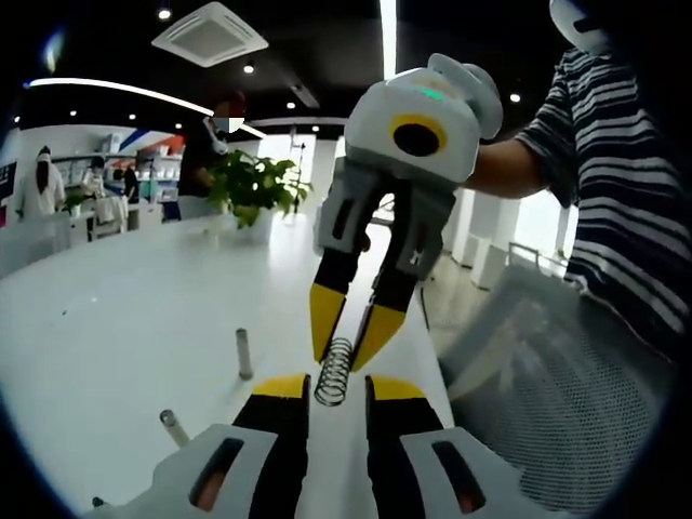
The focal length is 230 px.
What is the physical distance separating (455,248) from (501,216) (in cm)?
125.3

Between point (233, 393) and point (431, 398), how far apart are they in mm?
208

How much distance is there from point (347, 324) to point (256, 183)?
0.580m

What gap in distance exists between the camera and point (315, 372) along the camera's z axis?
0.772 ft

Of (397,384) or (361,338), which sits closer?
(397,384)

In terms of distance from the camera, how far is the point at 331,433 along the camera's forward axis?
161mm

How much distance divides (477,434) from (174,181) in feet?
17.600

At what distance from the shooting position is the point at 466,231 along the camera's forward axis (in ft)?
13.592

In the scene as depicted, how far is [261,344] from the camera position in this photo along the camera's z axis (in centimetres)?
26.6

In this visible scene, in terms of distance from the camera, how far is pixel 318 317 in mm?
129

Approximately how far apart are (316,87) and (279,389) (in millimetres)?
4598

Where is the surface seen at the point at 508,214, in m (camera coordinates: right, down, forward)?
(3.305, -1.064, 3.618)

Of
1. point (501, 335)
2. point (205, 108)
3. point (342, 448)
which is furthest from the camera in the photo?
point (205, 108)

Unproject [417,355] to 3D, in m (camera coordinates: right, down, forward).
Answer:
(0.102, 0.119, 0.285)

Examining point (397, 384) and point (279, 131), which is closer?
point (397, 384)

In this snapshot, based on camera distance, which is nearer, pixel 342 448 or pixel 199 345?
pixel 342 448

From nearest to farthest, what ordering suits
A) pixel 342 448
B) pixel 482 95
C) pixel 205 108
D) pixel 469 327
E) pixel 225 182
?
pixel 482 95
pixel 342 448
pixel 469 327
pixel 225 182
pixel 205 108

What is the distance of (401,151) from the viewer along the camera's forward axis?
4.25 inches

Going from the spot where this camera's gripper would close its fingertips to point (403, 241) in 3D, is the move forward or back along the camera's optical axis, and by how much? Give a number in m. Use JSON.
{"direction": "forward", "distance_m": 0.020}

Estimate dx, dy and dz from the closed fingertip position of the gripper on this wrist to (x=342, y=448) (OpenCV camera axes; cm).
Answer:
(-0.4, 9.1, 3.1)

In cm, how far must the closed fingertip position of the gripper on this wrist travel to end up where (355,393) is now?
12.1

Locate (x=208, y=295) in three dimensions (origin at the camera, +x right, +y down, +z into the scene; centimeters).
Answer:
(-24.1, 5.0, 35.7)

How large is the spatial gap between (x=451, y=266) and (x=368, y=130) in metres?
4.631

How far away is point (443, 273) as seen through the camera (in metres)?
3.692

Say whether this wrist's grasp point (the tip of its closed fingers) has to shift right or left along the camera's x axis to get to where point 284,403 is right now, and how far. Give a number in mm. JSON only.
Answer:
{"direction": "left", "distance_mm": 27}

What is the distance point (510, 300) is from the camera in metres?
0.224

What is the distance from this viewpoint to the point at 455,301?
256.1 centimetres
